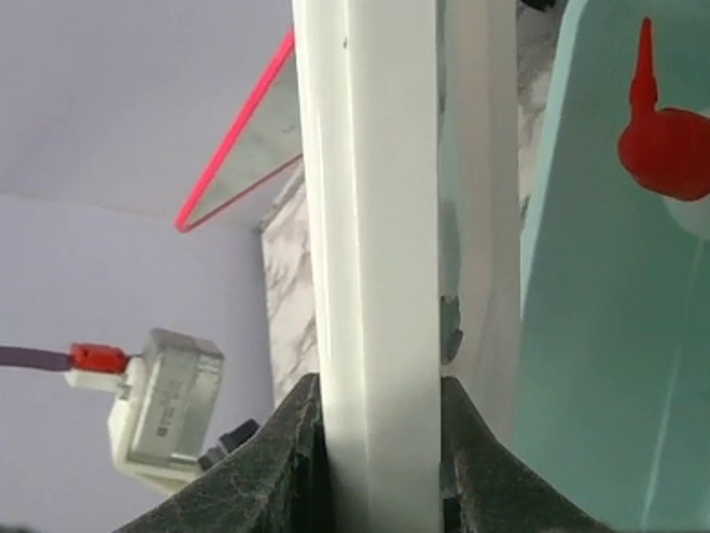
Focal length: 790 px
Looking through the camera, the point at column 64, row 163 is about 93 centimetres away.
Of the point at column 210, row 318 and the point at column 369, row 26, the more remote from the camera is the point at column 210, row 318.
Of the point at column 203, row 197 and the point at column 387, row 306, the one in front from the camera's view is the point at column 387, row 306.
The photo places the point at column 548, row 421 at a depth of 35 centimetres.
